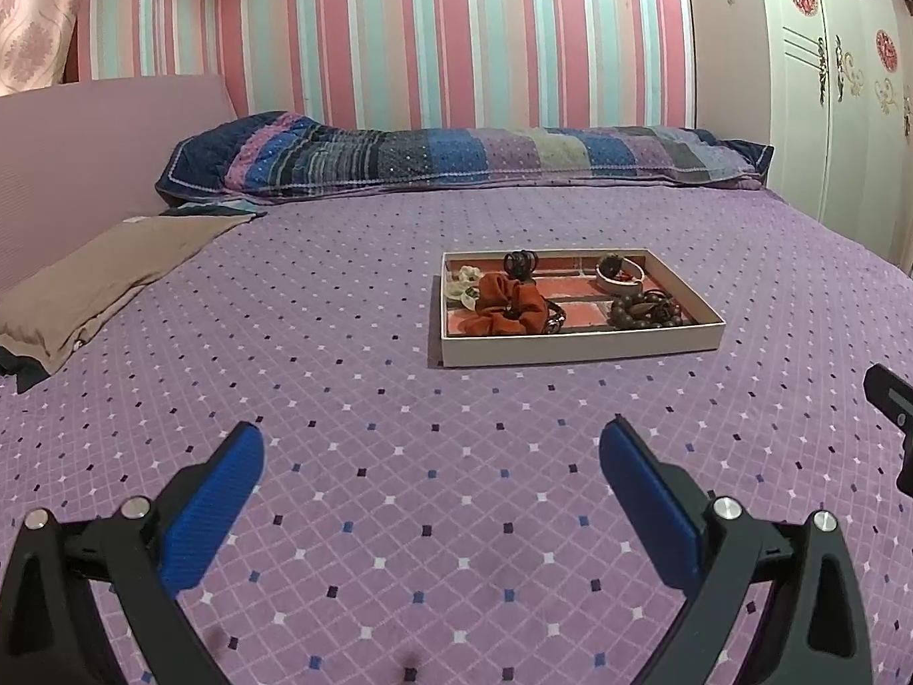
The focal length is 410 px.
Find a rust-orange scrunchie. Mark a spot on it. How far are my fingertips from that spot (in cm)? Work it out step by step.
Where the fingertips would meet: at (428, 407), depth ~ 13.1 cm
Rust-orange scrunchie: at (500, 292), depth ~ 45.2 cm
Ahead = object depth - fingertip depth = 45.2 - 13.1 = 32.1 cm
Right of the fingertips ~ 7.9 cm
Down from the fingertips ~ -4.4 cm
Total distance = sqrt(ahead**2 + right**2 + down**2) = sqrt(32.1**2 + 7.9**2 + (-4.4)**2) = 33.3 cm
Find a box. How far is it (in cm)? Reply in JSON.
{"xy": [559, 268], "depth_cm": 61.6}
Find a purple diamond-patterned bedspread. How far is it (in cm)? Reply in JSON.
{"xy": [433, 554], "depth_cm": 22.7}
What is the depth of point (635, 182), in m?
1.163
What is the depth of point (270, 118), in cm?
156.0
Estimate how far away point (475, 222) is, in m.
0.866
